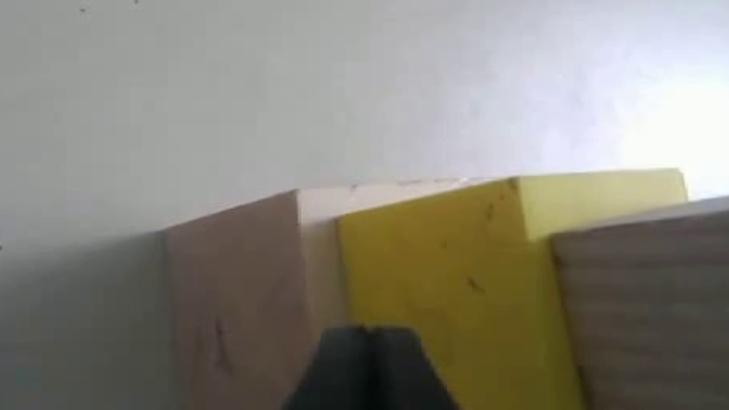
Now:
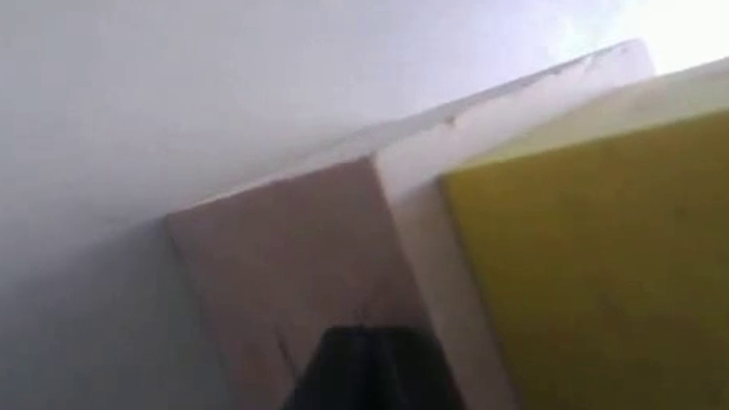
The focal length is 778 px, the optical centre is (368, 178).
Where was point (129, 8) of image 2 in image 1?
[276, 112]
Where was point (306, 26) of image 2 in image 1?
[380, 126]
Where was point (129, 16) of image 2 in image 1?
[276, 117]
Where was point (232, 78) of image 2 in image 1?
[333, 159]
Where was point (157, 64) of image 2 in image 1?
[290, 148]
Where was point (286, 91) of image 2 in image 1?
[365, 169]
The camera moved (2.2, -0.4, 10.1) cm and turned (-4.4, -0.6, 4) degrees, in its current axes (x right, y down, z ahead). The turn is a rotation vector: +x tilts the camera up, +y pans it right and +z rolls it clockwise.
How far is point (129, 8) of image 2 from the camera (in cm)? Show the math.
In image 1: (276, 112)
Lens distortion: small
Corrected for the turn = (276, 112) rotated by (4.4, 0.6, -4) degrees = (277, 58)
Shift in x = 277 - 129 = 148 px
Pixels from centre = 277 - 368 = -91 px
Depth = (focal length * move right - pixels from centre * move ahead) / shift = (778 * 2.2 - (-91) * 10.1) / 148 = (1711.6 - (-919.1)) / 148 = 2630.7 / 148 = 17.8 cm
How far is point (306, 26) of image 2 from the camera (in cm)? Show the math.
In image 1: (380, 126)
Lens distortion: small
Corrected for the turn = (380, 126) rotated by (4.4, 0.6, -4) degrees = (382, 65)
Shift in x = 382 - 306 = 76 px
Pixels from centre = 382 - 368 = 14 px
Depth = (focal length * move right - pixels from centre * move ahead) / shift = (778 * 2.2 - 14 * 10.1) / 76 = (1711.6 - 141.4) / 76 = 1570.2 / 76 = 20.7 cm
